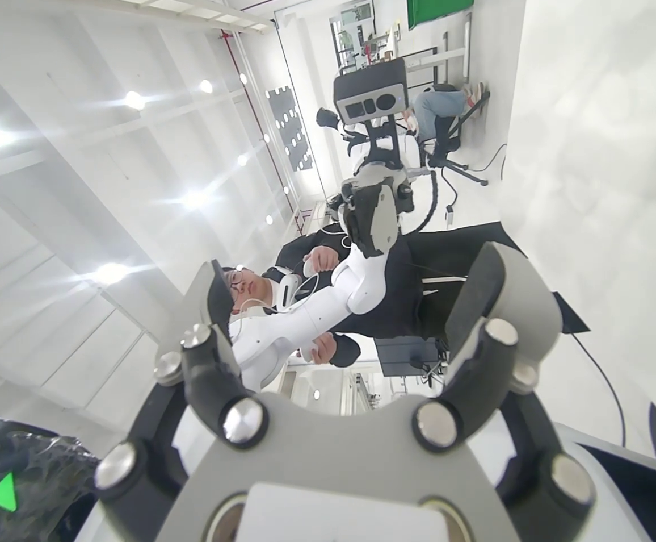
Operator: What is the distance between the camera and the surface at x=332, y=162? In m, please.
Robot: ~6.310 m
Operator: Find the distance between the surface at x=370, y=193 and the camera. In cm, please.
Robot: ~21.2 cm
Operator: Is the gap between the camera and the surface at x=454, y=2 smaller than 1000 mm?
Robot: no
